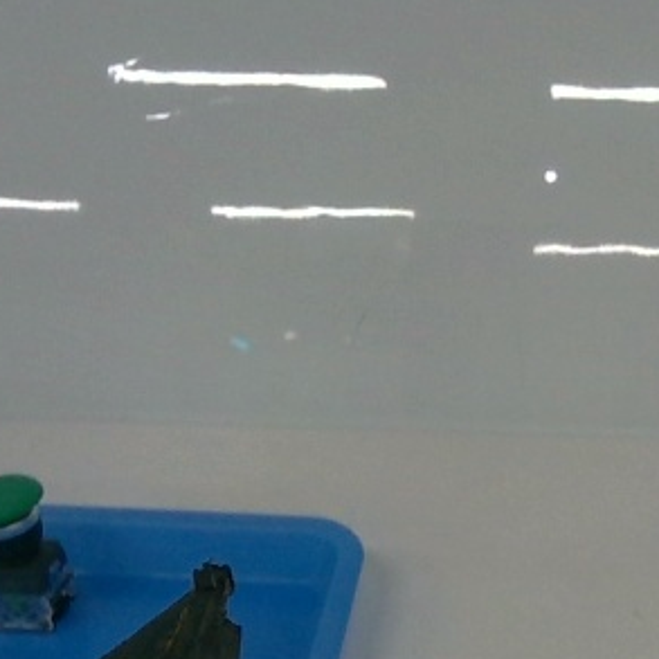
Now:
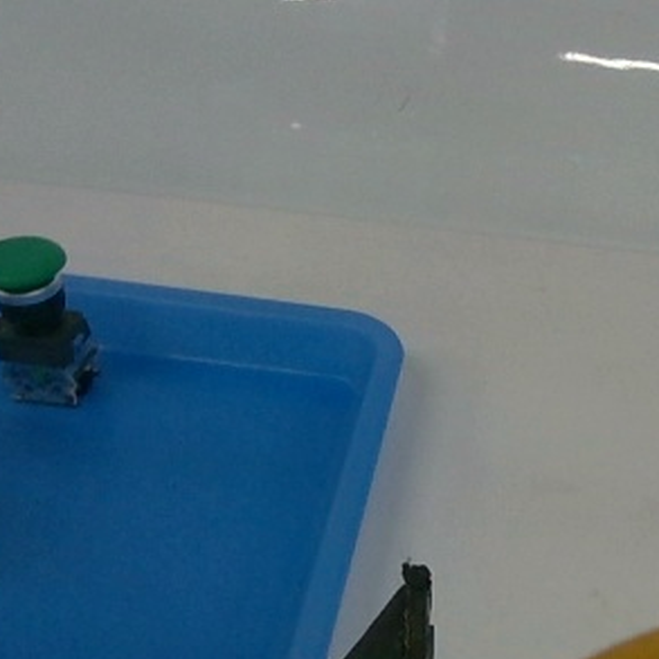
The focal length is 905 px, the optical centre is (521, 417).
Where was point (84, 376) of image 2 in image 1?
[60, 602]
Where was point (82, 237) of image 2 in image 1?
[67, 467]
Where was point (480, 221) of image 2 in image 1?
[439, 420]
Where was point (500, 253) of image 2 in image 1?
[458, 448]
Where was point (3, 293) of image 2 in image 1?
out of view
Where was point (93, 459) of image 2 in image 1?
out of view
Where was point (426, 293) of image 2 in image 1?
[388, 493]
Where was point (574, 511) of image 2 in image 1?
out of view
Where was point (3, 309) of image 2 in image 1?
out of view
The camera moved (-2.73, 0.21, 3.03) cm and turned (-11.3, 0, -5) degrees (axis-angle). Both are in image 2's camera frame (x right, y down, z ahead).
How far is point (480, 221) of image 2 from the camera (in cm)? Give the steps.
Match in image 1: (439, 420)
Lens distortion: small
With the camera's turn undone = (439, 420) rotated by (11.3, 0, 5) degrees = (445, 232)
Disparity in x = 445 − 480 = -35 px
Pixels from centre = 445 − 521 = -76 px
Depth = (focal length × move right − pixels from centre × move ahead) / disparity = (905 × (-2.73) − (-76) × 3.03) / (-35) = (-2470.65 − (-230.28)) / (-35) = -2240.37 / (-35) = 64.0 cm
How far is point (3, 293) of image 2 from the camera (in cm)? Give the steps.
Match in image 1: out of view, so can't triangulate
Depth by eye ≈ 39.1 cm
